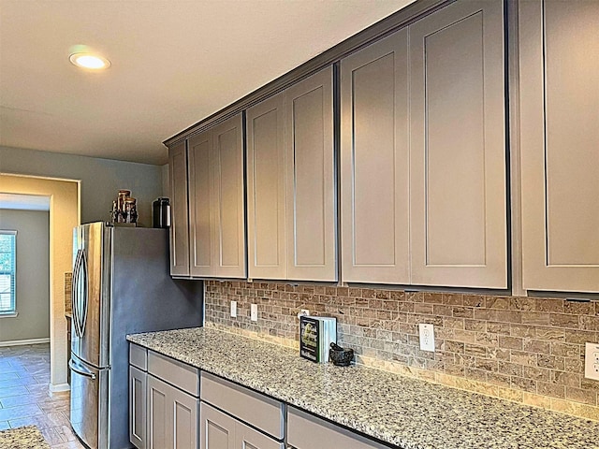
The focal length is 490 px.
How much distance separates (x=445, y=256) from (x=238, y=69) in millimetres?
1430

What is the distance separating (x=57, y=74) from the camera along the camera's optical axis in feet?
8.32

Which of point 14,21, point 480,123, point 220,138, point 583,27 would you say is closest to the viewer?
point 583,27

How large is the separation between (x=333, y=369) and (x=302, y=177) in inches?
38.0

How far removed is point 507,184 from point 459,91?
0.39 metres

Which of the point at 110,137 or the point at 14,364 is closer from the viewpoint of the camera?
the point at 110,137

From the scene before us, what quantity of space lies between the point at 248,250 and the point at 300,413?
1184 mm

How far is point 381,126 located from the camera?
6.62 ft

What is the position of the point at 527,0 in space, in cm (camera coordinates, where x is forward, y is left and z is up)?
(151, -70, 69)

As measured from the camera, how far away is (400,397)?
1.95 meters

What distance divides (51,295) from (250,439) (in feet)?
12.5

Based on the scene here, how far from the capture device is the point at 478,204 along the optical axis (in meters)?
1.64

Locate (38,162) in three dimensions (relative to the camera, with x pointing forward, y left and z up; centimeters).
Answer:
(421, 223, 53)

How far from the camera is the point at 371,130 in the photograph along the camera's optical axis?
6.79 feet

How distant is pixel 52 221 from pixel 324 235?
4083 millimetres

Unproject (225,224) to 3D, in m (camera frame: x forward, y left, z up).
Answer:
(3.18, 0.48, 0.00)

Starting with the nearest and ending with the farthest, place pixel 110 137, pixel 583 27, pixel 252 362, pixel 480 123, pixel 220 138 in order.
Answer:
pixel 583 27, pixel 480 123, pixel 252 362, pixel 220 138, pixel 110 137

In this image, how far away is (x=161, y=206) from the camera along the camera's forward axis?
4082mm

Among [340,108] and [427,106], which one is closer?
[427,106]

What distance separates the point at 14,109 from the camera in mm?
3105

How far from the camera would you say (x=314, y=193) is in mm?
2391

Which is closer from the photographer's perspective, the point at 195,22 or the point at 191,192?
the point at 195,22

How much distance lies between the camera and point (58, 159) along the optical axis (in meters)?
4.32
